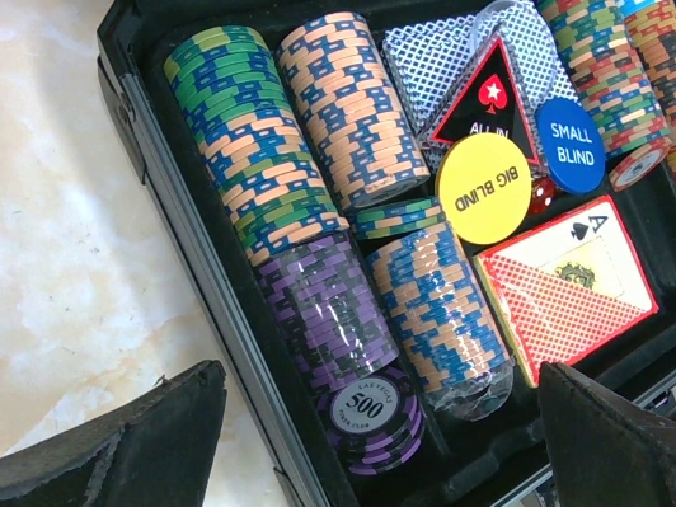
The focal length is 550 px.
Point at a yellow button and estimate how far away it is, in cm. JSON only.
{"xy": [484, 174], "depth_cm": 23.7}
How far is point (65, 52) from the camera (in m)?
0.209
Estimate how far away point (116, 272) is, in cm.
20.6
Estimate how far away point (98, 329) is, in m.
0.201
